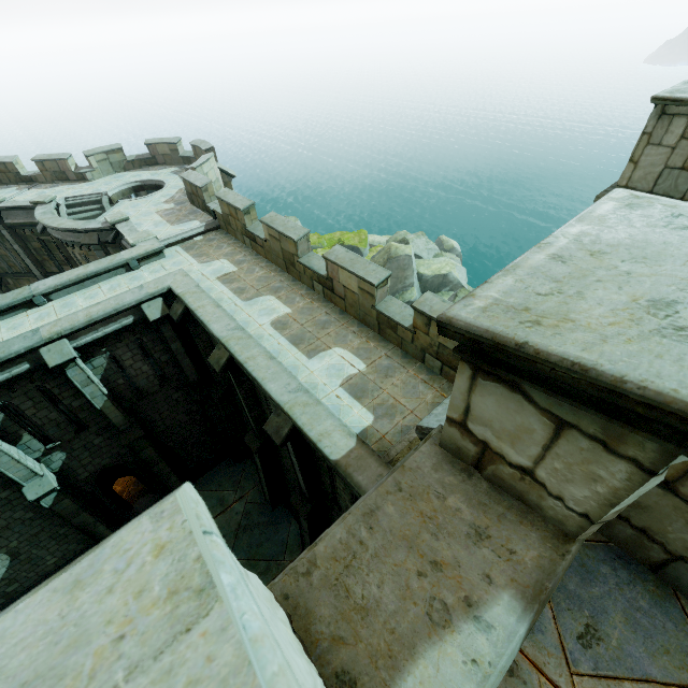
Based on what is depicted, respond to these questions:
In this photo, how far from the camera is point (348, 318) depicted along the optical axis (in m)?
11.2

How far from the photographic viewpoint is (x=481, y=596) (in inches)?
44.1

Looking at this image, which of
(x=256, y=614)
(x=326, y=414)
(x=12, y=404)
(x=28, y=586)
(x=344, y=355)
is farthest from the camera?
(x=28, y=586)

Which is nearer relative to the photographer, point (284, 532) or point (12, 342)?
point (12, 342)

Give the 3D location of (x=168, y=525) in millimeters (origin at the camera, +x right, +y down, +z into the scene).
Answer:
(-328, 338, 642)

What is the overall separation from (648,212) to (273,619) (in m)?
1.89

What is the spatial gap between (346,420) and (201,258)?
10.3 metres

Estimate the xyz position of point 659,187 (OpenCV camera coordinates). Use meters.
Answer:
(4.45, -2.20, 4.85)

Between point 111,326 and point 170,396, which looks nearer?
point 111,326

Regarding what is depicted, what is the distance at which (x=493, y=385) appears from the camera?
3.71ft

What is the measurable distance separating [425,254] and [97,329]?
26.4 metres

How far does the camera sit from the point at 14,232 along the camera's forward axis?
2062 centimetres

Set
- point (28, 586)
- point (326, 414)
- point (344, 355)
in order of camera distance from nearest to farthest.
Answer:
point (326, 414), point (344, 355), point (28, 586)

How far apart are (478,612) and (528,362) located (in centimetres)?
82

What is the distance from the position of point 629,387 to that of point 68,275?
16.9m

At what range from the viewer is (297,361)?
32.6 feet

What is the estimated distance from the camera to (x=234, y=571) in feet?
1.90

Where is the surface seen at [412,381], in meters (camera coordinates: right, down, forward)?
(1.81, 0.99, 9.14)

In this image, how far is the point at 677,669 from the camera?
5.06 ft

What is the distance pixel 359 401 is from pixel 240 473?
475 inches

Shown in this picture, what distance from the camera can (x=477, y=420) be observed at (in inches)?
50.5

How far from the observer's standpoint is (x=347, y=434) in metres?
7.45

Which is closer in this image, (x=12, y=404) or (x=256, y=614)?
(x=256, y=614)
